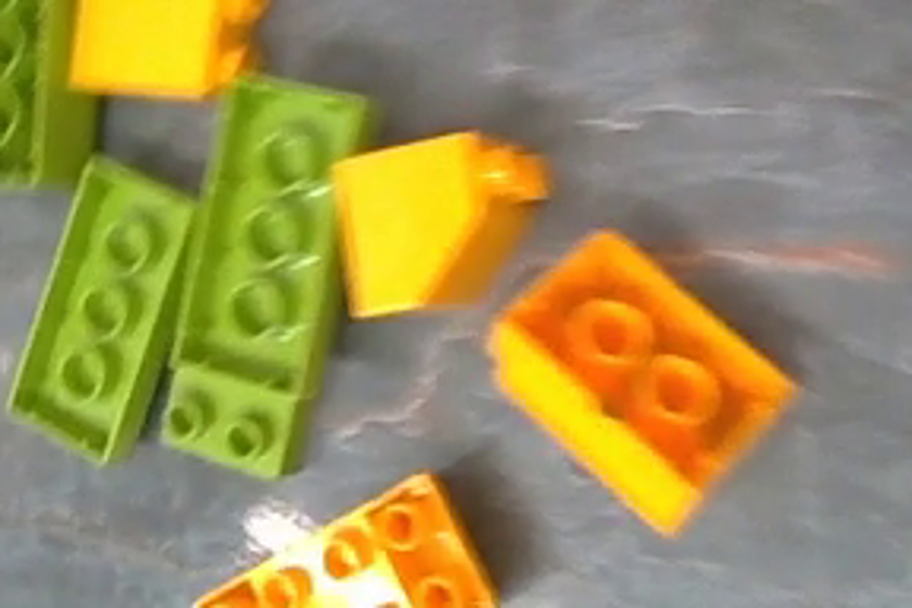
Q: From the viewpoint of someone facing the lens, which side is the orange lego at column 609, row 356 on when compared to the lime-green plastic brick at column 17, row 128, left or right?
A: Left
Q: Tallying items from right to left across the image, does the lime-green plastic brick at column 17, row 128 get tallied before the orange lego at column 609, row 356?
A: No
